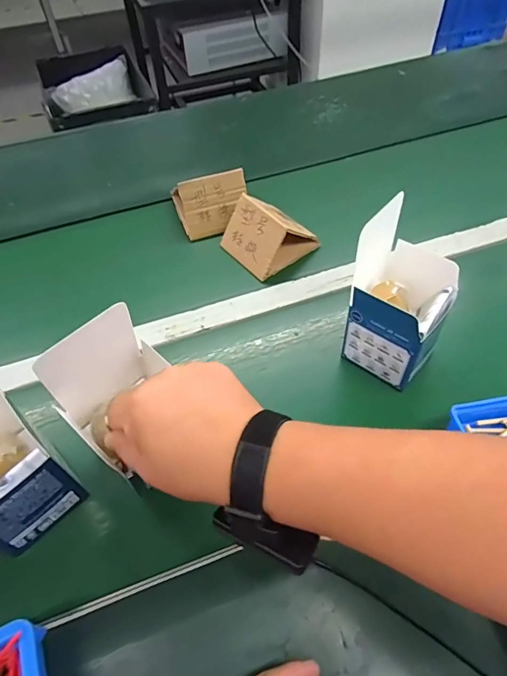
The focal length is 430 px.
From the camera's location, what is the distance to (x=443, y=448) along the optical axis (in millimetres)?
235

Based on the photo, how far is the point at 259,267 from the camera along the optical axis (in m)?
0.600

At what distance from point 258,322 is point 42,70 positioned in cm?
222.3

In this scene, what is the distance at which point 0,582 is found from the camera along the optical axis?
0.426 metres

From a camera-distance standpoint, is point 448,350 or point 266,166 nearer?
point 266,166

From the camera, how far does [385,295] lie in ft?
1.503

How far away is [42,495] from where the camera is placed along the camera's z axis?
1.209ft

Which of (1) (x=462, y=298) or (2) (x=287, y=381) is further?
(1) (x=462, y=298)

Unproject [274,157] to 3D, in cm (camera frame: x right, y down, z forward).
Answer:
(3.8, -33.8, 79.7)

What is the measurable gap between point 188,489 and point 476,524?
6.45 inches

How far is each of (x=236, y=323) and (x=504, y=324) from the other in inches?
56.54

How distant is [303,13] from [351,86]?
1231mm

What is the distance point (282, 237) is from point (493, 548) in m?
0.439

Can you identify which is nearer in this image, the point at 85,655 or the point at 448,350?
the point at 85,655

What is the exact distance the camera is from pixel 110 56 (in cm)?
213.4

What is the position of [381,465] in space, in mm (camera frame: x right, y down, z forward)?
(71, 71, 236)

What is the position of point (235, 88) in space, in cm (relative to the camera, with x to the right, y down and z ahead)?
(-10.0, -138.7, 237.3)

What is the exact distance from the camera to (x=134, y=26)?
200.1cm

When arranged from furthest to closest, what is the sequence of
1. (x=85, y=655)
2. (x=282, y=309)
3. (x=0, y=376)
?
(x=282, y=309), (x=0, y=376), (x=85, y=655)

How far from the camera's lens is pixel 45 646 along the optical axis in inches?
13.47

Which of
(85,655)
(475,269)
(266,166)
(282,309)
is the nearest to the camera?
(85,655)

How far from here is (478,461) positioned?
22.2 centimetres

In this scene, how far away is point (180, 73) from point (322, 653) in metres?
2.138
